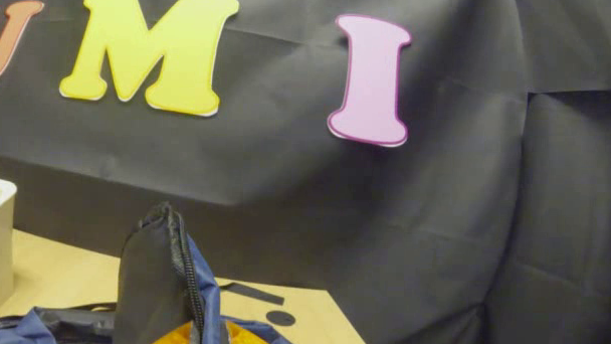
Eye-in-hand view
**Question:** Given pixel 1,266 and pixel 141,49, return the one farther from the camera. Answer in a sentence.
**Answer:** It would be pixel 141,49.

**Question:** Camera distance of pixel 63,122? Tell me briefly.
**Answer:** Estimated at 531 mm.

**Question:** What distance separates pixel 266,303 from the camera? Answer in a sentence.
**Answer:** Pixel 266,303 sits about 586 mm away.

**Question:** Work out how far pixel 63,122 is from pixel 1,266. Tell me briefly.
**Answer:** Close to 375 mm.

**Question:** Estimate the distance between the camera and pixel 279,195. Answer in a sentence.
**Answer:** The depth is 616 mm.

